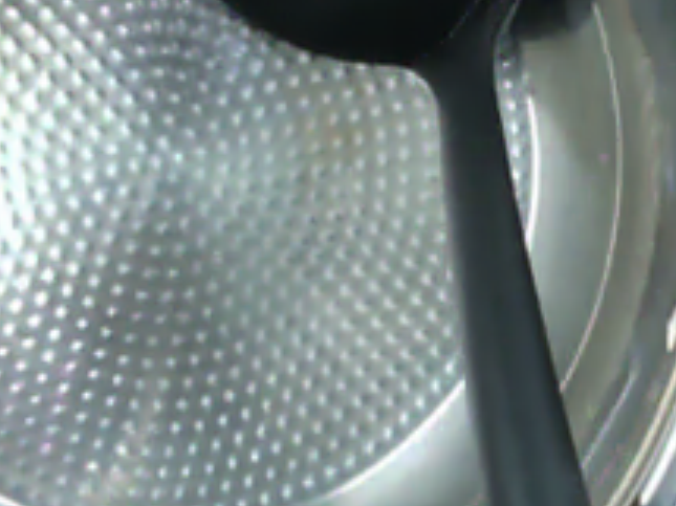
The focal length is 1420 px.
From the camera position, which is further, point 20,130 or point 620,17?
point 20,130

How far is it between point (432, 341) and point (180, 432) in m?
0.068

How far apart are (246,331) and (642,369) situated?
111mm

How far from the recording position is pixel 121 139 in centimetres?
37.5

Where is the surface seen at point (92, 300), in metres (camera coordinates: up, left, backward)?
(-0.012, 0.061, -0.378)

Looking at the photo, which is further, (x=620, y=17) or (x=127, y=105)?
(x=127, y=105)

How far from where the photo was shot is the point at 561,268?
1.161 feet

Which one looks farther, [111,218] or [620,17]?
[111,218]

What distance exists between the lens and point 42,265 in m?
0.379

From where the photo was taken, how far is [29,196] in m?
0.378

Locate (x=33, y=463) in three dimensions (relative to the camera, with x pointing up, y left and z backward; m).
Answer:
(-0.054, 0.076, -0.382)

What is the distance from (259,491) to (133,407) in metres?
0.039

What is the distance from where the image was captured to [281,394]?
37.4 centimetres

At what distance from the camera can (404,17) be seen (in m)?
0.318

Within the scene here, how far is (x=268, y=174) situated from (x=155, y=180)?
28 mm

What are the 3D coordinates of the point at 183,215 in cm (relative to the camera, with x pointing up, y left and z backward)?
(1.0, 3.9, -37.4)

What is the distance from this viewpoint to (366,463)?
1.216 ft

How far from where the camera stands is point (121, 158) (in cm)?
37.5

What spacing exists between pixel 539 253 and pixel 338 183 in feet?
0.180

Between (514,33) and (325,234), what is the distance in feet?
0.235

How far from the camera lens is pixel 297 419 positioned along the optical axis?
1.226ft
